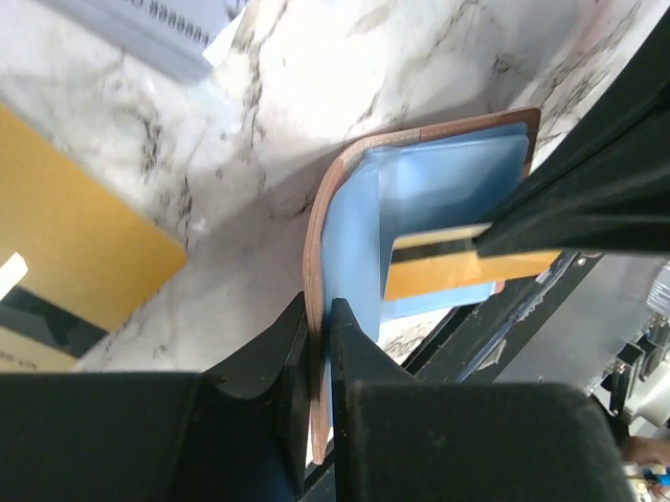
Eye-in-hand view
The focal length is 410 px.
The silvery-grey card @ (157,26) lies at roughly 10 cm from the camera.
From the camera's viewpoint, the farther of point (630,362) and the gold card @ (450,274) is point (630,362).
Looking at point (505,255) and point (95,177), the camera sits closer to point (95,177).
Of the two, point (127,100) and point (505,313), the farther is point (505,313).
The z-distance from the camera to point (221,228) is 14 cm.
